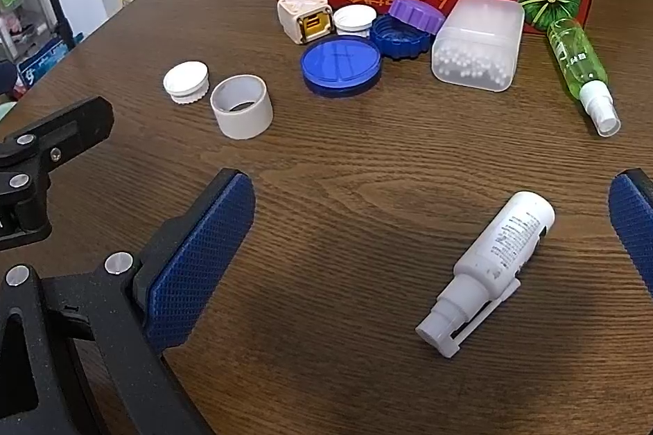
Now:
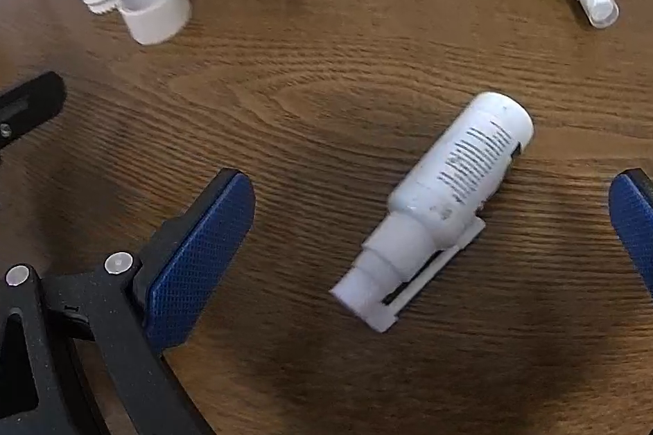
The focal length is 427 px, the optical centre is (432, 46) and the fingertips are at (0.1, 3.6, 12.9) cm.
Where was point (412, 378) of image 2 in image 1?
[469, 391]
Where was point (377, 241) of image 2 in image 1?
[448, 293]
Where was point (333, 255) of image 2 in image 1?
[410, 307]
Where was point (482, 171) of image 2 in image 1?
[520, 246]
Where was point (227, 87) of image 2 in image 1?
[315, 182]
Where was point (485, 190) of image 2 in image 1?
[521, 260]
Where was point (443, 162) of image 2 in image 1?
[494, 240]
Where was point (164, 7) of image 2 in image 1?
[253, 111]
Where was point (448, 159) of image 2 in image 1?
[497, 238]
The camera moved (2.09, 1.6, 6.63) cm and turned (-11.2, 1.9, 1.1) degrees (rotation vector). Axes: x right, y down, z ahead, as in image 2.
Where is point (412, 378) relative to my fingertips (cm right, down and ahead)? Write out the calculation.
In image 1: (469, 391)
Lens distortion: too large to triangulate
Depth by eye ≈ 11.0 cm
Right of the camera ≈ -0.6 cm
Down from the camera ≈ 11.0 cm
From the fingertips = (right, down, depth) - fingertips = (-0.6, 11.0, 11.0) - (0.1, 3.6, 12.9) = (-0.7, 7.4, -1.9) cm
Would the fingertips close on that exact spot? no
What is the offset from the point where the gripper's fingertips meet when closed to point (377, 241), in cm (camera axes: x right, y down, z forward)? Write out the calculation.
In image 1: (448, 293)
Lens distortion: too large to triangulate
Depth by eye ≈ 12.5 cm
Right of the camera ≈ -1.7 cm
Down from the camera ≈ 6.2 cm
From the fingertips = (right, down, depth) - fingertips = (-1.7, 6.2, 12.5) - (0.1, 3.6, 12.9) = (-1.8, 2.6, -0.4) cm
Would the fingertips close on that exact spot? no
